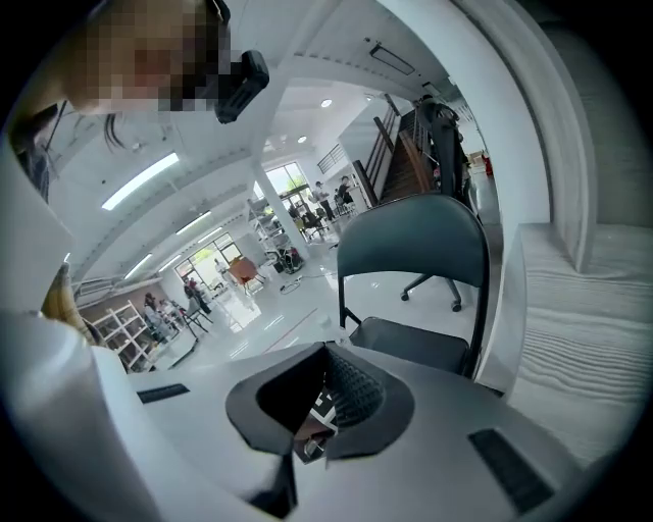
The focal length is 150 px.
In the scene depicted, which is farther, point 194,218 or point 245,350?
point 194,218

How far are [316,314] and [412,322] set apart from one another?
95.5cm

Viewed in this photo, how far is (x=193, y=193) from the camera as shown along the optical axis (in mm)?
2456

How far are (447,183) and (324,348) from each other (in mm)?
859

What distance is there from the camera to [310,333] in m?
1.34

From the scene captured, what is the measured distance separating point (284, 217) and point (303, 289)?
179.9cm

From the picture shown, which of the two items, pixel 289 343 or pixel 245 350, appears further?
pixel 245 350

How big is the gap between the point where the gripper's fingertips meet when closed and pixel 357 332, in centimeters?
51.2

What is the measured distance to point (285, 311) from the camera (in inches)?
76.58

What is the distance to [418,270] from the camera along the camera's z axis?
32.3cm

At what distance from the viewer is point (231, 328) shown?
2256 mm

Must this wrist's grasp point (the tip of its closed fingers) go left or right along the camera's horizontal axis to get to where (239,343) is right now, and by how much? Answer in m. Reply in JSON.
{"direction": "left", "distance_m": 1.168}

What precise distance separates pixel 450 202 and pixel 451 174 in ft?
1.76

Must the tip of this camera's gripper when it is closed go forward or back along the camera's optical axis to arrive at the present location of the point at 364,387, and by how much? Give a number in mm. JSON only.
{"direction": "back", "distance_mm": 40}

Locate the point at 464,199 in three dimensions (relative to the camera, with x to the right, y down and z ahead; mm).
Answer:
(739, -353, 622)

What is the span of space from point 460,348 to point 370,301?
978 mm

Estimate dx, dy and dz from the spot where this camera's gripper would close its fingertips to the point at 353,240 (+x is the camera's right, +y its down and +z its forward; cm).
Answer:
(8.9, -12.9, 35.8)

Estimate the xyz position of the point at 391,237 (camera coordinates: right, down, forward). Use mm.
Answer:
(160, -70, 362)

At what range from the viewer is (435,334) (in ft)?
1.27

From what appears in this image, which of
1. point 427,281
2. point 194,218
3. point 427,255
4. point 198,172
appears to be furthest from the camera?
point 194,218

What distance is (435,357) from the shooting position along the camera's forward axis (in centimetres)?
33.1

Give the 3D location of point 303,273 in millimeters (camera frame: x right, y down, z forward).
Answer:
(-426, 162, 2783)

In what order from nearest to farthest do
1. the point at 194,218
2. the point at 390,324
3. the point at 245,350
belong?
the point at 390,324
the point at 245,350
the point at 194,218

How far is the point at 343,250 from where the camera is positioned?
1.650ft

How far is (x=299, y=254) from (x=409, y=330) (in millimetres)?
3097

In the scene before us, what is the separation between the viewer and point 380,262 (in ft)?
1.33

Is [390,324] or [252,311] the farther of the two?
[252,311]
